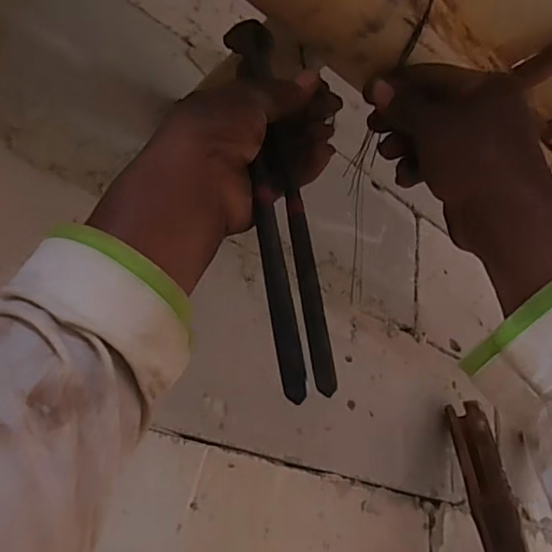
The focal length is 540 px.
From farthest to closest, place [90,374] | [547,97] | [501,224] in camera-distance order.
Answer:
[547,97] → [501,224] → [90,374]

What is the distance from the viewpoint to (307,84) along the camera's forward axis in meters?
0.317

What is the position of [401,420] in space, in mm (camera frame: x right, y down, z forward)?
(155, 179, 662)

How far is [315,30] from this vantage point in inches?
12.64

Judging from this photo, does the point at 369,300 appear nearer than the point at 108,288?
No

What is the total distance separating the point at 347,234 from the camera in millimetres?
699

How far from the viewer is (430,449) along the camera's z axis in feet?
2.229

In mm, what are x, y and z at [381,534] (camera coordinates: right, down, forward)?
(115, 283, 589)

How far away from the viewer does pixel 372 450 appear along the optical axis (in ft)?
2.046

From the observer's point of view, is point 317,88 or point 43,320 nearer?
point 43,320

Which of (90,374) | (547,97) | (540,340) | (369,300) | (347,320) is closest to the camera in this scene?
(90,374)

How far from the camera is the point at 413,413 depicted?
67.6 cm

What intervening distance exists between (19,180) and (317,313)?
274mm

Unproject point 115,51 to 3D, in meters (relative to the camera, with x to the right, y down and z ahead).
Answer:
(-0.161, -0.225, 0.538)

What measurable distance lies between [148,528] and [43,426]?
28.6cm

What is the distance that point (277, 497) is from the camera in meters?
0.508

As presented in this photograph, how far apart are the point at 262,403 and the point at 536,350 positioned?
0.345 metres

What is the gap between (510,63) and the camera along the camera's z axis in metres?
1.189

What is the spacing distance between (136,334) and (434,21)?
104.3 centimetres

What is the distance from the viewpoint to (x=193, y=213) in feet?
0.827

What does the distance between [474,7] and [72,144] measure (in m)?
1.000

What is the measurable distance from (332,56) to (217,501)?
1.202 ft

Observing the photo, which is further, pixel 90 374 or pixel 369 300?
pixel 369 300
